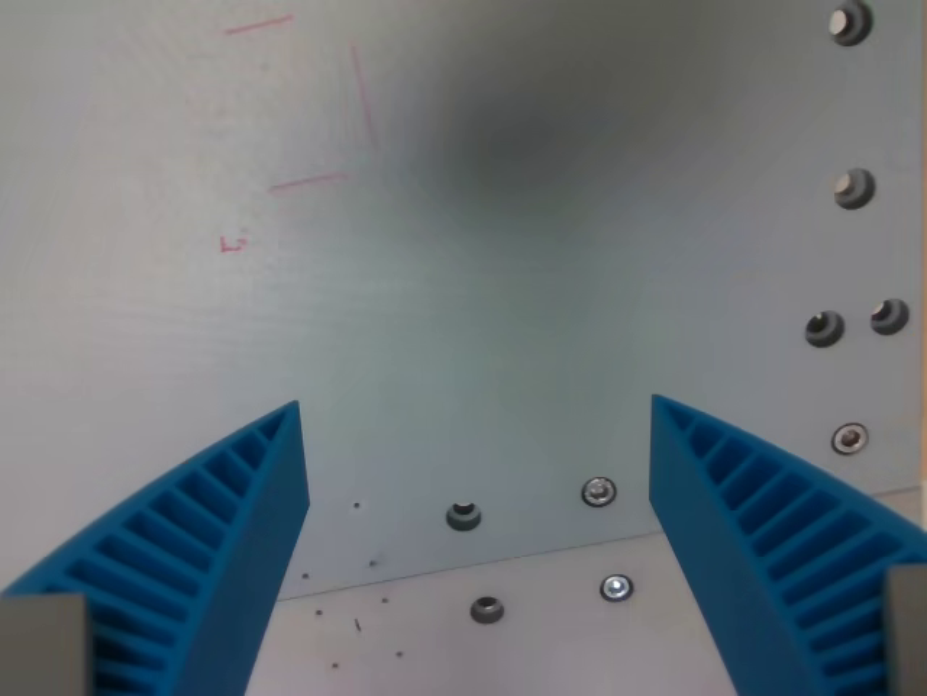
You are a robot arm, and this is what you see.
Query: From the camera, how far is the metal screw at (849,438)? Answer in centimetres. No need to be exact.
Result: About 44 centimeters.
